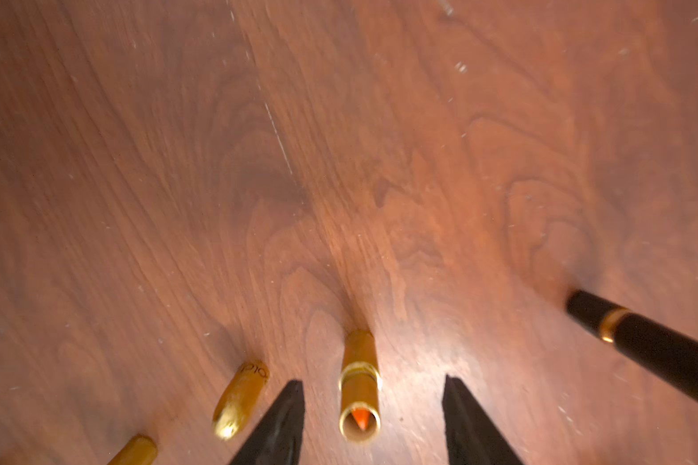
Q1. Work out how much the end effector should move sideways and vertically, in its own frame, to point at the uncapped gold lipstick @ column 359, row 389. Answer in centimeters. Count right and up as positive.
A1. -0.8, -3.1

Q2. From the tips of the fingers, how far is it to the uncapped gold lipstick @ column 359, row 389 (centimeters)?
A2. 3.9

